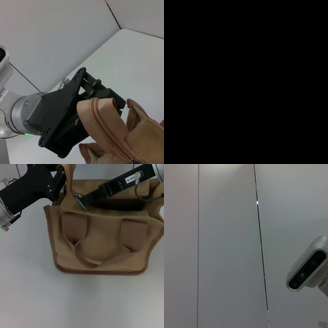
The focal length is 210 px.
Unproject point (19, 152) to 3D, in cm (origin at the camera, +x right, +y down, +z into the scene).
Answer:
(-18.9, 21.2, 63.3)

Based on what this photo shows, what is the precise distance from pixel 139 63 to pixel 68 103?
1.513 ft

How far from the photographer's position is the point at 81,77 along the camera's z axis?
0.637 ft

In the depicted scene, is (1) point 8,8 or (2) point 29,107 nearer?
(2) point 29,107

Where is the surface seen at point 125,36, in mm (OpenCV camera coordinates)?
(157, -164, 748)

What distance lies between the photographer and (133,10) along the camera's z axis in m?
0.647

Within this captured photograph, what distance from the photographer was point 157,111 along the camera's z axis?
458mm

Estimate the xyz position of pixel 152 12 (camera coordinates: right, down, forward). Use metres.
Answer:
(0.195, -0.192, 0.575)

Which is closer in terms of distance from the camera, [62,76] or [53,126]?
[53,126]

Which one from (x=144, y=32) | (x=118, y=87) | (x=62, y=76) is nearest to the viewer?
(x=118, y=87)

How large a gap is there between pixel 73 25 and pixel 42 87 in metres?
0.259

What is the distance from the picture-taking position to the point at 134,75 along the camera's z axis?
1.899ft

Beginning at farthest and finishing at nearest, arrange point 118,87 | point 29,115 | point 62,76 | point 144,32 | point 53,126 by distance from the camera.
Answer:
1. point 62,76
2. point 144,32
3. point 118,87
4. point 29,115
5. point 53,126

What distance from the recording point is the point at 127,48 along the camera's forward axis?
0.689m

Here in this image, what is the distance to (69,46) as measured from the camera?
0.772 m

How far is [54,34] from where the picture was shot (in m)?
0.734

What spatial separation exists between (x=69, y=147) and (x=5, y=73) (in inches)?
6.82

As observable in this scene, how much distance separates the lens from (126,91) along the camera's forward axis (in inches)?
21.78

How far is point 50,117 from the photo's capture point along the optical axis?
19.8 centimetres

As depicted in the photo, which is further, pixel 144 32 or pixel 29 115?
pixel 144 32

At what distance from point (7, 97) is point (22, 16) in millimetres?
451

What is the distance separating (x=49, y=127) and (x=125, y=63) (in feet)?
1.614

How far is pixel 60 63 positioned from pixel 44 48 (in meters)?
0.086
